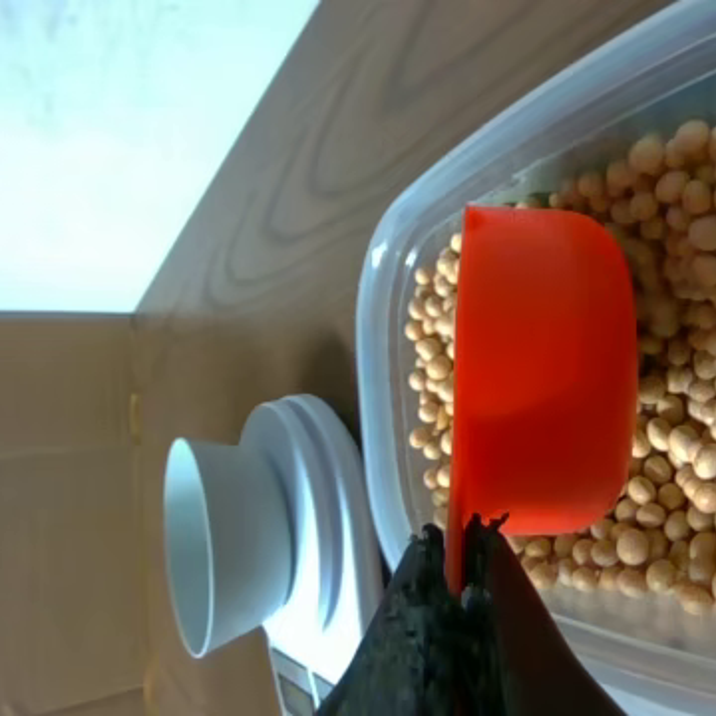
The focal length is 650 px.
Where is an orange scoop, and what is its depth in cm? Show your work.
Location: (545, 311)
Opposite edges: (539, 531), (552, 211)
Span in pixels = √((552 − 539)² + (531 − 211)²) = 320 px
True span ≈ 5.9 cm
Depth = focal length × true span ÷ span in pixels = 650 × 5.9 ÷ 320 = 12.0 cm
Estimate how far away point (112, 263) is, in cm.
84.6
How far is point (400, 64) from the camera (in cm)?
31.7
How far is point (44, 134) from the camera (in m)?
0.525
